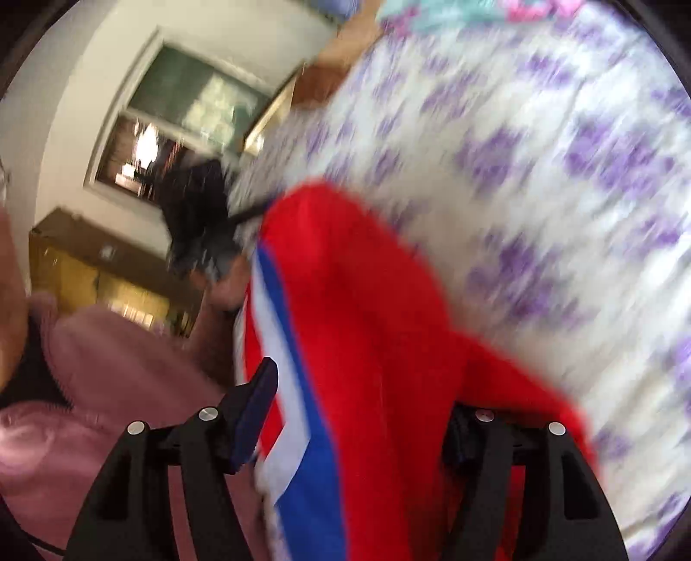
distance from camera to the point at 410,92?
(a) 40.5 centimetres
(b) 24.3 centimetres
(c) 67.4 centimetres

(b)

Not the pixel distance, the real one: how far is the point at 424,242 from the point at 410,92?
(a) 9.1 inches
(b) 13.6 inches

(a)

